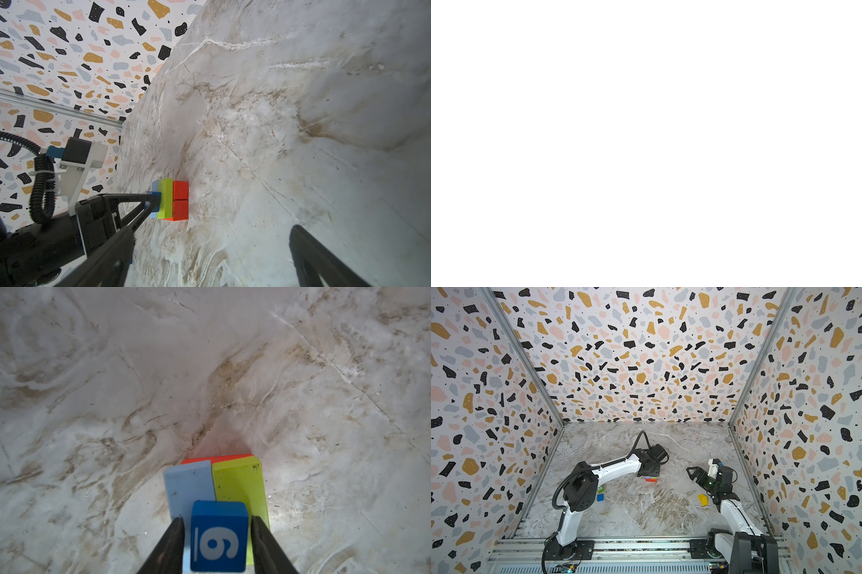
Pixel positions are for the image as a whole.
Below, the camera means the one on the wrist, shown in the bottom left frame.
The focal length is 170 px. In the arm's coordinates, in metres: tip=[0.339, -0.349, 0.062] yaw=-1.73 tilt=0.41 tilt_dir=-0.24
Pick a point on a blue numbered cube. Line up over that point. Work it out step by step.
Blue numbered cube: at (218, 542)
Where the gripper would land: (218, 530)
Gap right in the image: about 0.000 m
Gap up in the image: about 0.000 m
Image right, in the arm's axes = (cos(yaw), sin(yaw)) = (cos(-1.73), sin(-1.73)) = (-0.159, -0.987)
Image up, in the arm's axes = (-sin(yaw), cos(yaw)) = (0.987, -0.159)
Move = gap right * image right + gap up * image up = 0.000 * (-0.159, -0.987) + 0.000 * (0.987, -0.159) = (0.000, 0.000) m
New position = tip + move = (0.339, -0.349) + (0.000, 0.000) = (0.339, -0.349) m
Distance to move = sqrt(0.000^2 + 0.000^2) = 0.000 m
Lined up before moving (within 0.02 m)? 0.000 < 0.02, so yes
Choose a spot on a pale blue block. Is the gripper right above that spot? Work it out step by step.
Pale blue block: at (189, 488)
Where the gripper would land: (218, 530)
Gap right in the image: about -0.016 m
Gap up in the image: about 0.021 m
Image right, in the arm's axes = (cos(yaw), sin(yaw)) = (cos(-1.73), sin(-1.73)) = (-0.159, -0.987)
Image up, in the arm's axes = (-sin(yaw), cos(yaw)) = (0.987, -0.159)
Move = gap right * image right + gap up * image up = -0.016 * (-0.159, -0.987) + 0.021 * (0.987, -0.159) = (0.023, 0.012) m
New position = tip + move = (0.339, -0.349) + (0.023, 0.012) = (0.362, -0.337) m
Distance to move = sqrt(0.023^2 + 0.012^2) = 0.026 m
Lined up (within 0.02 m)? 0.026 >= 0.02, so no
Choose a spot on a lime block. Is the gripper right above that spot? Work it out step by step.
Lime block: at (238, 485)
Where the gripper would land: (218, 530)
Gap right in the image: about 0.013 m
Gap up in the image: about 0.021 m
Image right, in the arm's axes = (cos(yaw), sin(yaw)) = (cos(-1.73), sin(-1.73)) = (-0.159, -0.987)
Image up, in the arm's axes = (-sin(yaw), cos(yaw)) = (0.987, -0.159)
Move = gap right * image right + gap up * image up = 0.013 * (-0.159, -0.987) + 0.021 * (0.987, -0.159) = (0.019, -0.016) m
New position = tip + move = (0.339, -0.349) + (0.019, -0.016) = (0.358, -0.365) m
Distance to move = sqrt(0.019^2 + (-0.016)^2) = 0.025 m
Lined up (within 0.02 m)? 0.025 >= 0.02, so no
